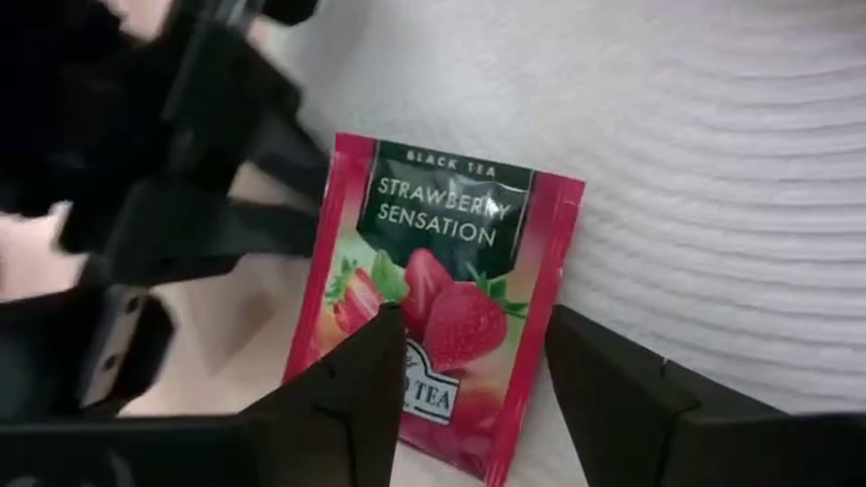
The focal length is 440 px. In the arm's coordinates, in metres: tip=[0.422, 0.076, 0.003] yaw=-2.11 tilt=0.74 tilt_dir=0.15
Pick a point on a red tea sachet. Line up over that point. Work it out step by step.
Red tea sachet: at (447, 225)
Where the gripper would land: (477, 320)
Offset right in the image ≈ -0.003 m
Offset up in the image ≈ 0.023 m
Image right, in the arm's axes = (cos(yaw), sin(yaw)) = (cos(-2.11), sin(-2.11)) = (-0.513, -0.858)
Image up, in the arm's axes = (-sin(yaw), cos(yaw)) = (0.858, -0.513)
Move = offset right × image right + offset up × image up = -0.003 × (-0.513, -0.858) + 0.023 × (0.858, -0.513) = (0.021, -0.009) m
Goal = tip + move = (0.422, 0.076) + (0.021, -0.009) = (0.443, 0.067) m
Length of the move = √(0.021² + (-0.009)²) = 0.023 m
Lined up to begin with (within 0.02 m)? 0.023 ≥ 0.02, so no
